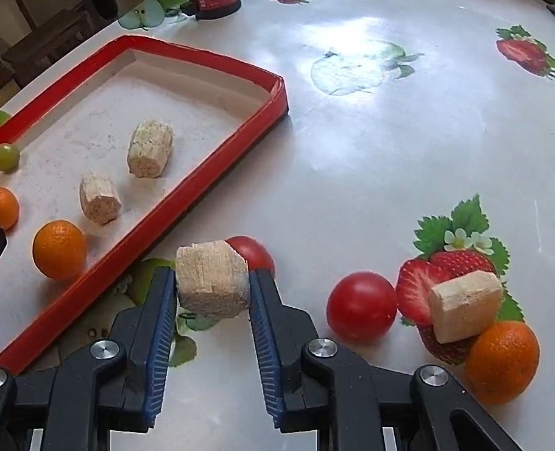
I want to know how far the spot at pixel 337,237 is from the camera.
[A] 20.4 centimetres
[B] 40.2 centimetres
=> [A]
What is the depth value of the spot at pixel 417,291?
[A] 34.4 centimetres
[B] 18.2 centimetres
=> [B]
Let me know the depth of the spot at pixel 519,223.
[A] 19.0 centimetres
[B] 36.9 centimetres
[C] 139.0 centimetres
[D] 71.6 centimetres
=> [A]
